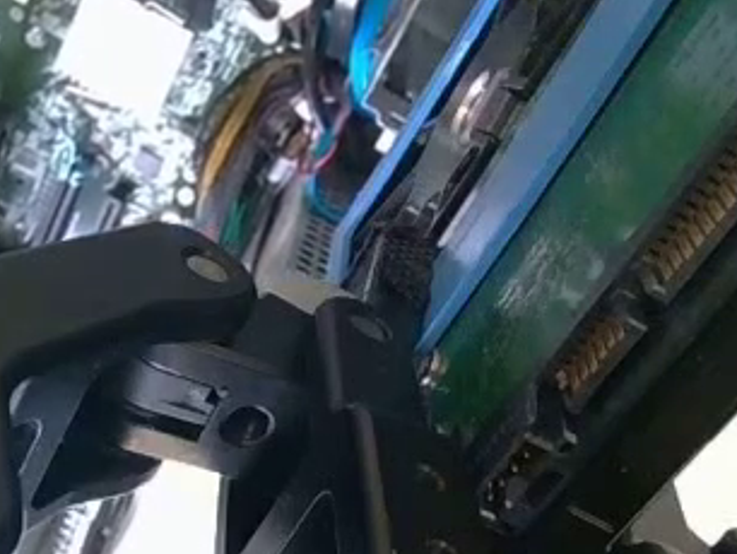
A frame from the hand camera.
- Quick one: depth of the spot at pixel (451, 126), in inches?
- About 6.3 inches.
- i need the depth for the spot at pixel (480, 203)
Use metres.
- Close to 0.137 metres.
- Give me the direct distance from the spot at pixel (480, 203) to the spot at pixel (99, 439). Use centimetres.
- Close to 6.2 centimetres.
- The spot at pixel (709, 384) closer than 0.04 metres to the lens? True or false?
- false
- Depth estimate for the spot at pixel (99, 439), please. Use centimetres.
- Its depth is about 10.4 centimetres.
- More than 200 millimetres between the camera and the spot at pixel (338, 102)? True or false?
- true
